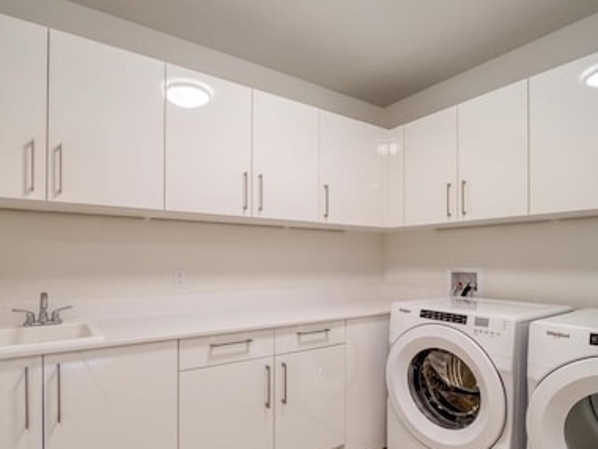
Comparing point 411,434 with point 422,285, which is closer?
point 411,434

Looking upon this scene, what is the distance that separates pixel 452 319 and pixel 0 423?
1.87m

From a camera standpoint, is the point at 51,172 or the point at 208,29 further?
the point at 208,29

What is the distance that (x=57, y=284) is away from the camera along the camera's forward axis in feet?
5.46

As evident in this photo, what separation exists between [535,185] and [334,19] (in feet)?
4.44

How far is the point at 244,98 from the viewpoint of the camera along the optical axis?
198 centimetres

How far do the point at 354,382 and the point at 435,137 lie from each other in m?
1.56

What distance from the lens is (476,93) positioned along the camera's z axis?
101 inches

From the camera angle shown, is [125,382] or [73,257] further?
[73,257]

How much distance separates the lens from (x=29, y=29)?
144 centimetres

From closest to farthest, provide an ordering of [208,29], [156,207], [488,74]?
[156,207]
[208,29]
[488,74]

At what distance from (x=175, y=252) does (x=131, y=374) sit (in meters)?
0.84

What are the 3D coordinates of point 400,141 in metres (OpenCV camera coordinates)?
(0.68, -0.54, 2.55)

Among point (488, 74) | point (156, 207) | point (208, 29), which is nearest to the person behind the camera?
point (156, 207)

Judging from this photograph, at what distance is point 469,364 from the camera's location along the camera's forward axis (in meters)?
1.63

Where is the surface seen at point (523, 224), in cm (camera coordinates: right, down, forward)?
(132, 3, 222)

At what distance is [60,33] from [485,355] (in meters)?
2.26

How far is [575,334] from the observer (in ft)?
4.39

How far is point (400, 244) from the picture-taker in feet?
9.53

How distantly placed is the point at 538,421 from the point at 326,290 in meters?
1.51

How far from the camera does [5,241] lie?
157 cm

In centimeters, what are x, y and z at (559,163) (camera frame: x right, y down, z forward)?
(122, -27, 181)

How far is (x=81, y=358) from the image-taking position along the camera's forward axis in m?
1.21
